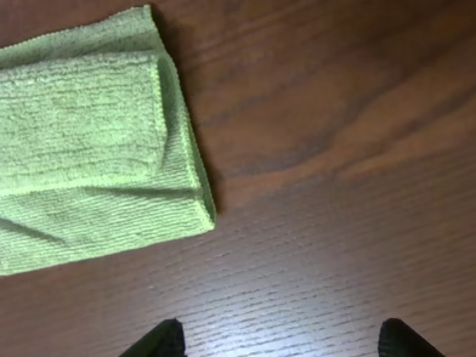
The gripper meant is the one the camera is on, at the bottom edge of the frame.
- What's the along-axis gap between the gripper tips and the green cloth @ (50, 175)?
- about 138 mm
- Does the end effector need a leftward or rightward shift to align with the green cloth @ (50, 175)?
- left
